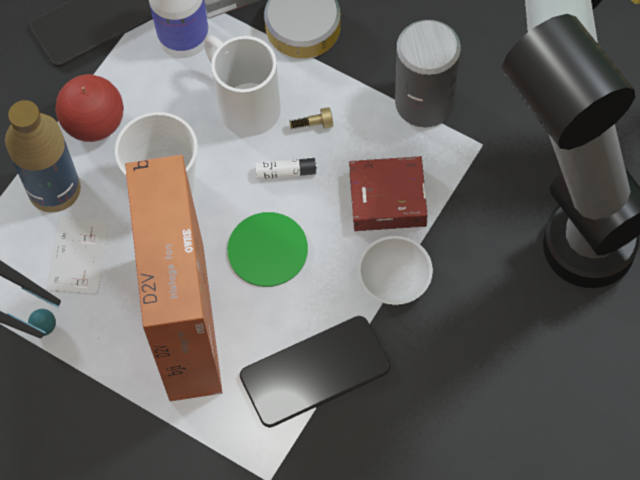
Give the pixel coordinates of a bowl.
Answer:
(395, 270)

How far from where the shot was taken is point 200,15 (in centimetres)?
170.2

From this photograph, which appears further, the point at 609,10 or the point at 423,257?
the point at 609,10

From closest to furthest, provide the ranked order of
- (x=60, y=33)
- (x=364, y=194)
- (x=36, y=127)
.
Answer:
(x=36, y=127)
(x=364, y=194)
(x=60, y=33)

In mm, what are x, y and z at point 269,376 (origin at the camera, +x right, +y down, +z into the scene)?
(-51, 139, 1584)

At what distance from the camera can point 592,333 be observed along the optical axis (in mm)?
1603

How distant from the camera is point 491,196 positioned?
5.485 feet

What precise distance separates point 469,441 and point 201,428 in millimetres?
270

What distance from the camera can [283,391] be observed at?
1577 mm

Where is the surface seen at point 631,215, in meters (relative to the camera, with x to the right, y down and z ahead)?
(0.300, -0.024, 1.496)

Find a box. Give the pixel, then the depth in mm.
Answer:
(173, 278), 1414 mm

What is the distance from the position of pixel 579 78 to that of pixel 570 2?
11.8 cm

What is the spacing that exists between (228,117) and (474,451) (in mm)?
448

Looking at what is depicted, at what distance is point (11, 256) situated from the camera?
1.658 meters

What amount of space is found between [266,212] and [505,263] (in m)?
0.260

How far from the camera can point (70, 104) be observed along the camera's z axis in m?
1.660

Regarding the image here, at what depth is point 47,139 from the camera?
61.63 inches

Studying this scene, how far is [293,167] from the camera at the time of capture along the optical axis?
5.489 ft

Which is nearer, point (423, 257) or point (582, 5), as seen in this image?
point (582, 5)
